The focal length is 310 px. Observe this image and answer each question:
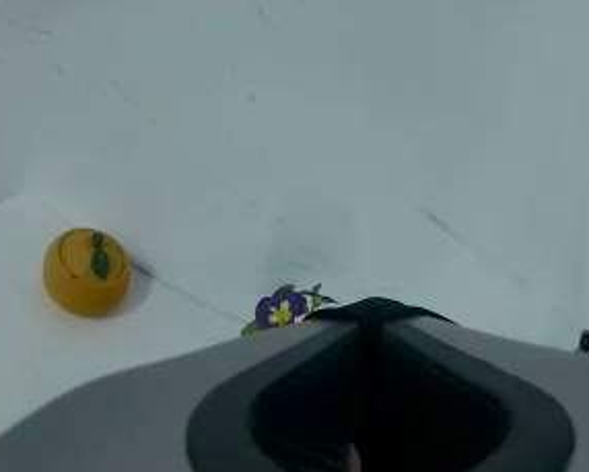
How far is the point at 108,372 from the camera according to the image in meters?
0.335

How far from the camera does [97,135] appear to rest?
1.167 ft

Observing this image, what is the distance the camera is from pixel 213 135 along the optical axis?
356 mm

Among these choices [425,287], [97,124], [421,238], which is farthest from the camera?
[425,287]

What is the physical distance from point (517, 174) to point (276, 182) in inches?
14.02

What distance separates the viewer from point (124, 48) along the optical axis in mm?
302

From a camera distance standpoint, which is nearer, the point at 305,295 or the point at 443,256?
the point at 305,295

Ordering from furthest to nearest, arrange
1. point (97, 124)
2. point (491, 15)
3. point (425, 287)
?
point (425, 287) > point (97, 124) > point (491, 15)

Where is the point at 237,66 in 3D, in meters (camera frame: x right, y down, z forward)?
(-0.069, -0.182, 0.314)

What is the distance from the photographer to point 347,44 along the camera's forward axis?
29.7cm

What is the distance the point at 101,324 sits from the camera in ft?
1.205

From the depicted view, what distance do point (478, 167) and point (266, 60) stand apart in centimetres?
31.9

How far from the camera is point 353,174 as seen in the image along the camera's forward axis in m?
0.382

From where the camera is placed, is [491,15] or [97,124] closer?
[491,15]

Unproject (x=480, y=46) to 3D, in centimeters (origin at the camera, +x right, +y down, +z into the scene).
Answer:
(22.6, -23.0, 28.8)

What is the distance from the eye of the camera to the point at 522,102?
32.4cm

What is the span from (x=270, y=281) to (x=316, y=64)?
1.003 ft

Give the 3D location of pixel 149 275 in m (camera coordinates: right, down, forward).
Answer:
(-0.212, 0.061, 0.463)

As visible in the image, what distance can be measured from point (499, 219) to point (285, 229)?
332 millimetres

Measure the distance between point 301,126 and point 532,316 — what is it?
636 mm

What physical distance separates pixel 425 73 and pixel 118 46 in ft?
1.193

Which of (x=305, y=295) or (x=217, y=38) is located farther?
(x=305, y=295)

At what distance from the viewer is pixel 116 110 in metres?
0.340
